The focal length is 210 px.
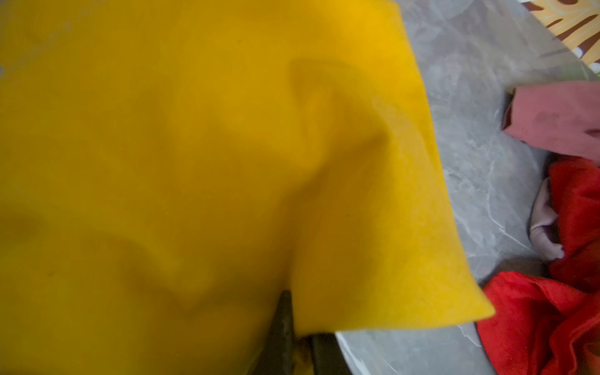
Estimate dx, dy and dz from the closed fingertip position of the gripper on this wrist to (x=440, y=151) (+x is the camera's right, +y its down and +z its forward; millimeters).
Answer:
(139, -82, 111)

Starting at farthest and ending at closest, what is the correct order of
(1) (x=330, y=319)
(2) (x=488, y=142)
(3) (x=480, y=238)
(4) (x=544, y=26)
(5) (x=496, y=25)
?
(4) (x=544, y=26) > (5) (x=496, y=25) > (2) (x=488, y=142) > (3) (x=480, y=238) > (1) (x=330, y=319)

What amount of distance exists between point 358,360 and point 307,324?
0.116 meters

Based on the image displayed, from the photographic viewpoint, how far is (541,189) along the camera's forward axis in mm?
242

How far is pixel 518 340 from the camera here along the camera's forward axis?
19.5 cm

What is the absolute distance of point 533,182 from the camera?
24.2cm

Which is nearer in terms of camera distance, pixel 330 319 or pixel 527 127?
pixel 330 319

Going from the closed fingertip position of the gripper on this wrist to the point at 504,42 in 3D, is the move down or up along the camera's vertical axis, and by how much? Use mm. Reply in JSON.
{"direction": "up", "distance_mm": 217}

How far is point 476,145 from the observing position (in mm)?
221

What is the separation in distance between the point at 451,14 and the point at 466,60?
0.053 m

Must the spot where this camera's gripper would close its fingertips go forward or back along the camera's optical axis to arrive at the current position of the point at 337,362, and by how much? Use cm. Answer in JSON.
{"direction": "back", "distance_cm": 3.5}

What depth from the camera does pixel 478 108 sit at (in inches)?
9.06

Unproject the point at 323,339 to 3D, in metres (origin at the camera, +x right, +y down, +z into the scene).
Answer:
(0.008, 0.046, 0.066)

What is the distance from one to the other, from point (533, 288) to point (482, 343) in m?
0.071

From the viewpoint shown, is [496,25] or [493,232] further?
[496,25]

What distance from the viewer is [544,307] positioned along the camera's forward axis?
205 mm

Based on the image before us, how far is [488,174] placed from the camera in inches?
8.71

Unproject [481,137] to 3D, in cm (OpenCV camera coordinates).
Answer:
(19.6, -4.8, 22.5)

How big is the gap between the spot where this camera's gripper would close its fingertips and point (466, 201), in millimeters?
203

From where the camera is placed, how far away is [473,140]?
8.72 inches

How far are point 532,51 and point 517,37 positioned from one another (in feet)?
0.103

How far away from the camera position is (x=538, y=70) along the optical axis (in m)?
0.276

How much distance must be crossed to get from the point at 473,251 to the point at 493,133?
0.127 m

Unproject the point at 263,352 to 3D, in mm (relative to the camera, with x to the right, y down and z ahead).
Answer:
(-11, 46, 63)

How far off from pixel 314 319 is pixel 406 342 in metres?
0.142

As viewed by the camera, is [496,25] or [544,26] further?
[544,26]

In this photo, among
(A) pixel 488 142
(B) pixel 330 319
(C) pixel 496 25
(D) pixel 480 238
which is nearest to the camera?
(B) pixel 330 319
